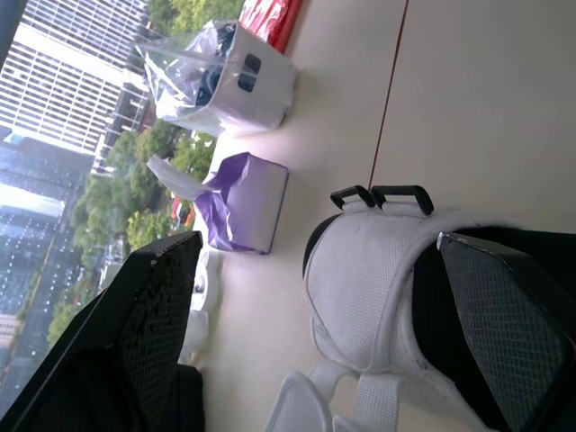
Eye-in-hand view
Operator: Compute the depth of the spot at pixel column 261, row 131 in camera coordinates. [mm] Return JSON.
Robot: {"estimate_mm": 480}
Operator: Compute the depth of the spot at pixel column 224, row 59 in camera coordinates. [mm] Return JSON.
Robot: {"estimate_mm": 420}
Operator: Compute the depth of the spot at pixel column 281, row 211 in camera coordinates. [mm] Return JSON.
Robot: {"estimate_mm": 380}
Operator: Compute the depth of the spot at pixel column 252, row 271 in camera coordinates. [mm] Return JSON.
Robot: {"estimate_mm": 400}
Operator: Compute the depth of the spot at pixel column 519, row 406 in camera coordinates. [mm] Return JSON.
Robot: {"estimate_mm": 67}
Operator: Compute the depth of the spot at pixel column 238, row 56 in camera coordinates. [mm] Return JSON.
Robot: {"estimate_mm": 385}
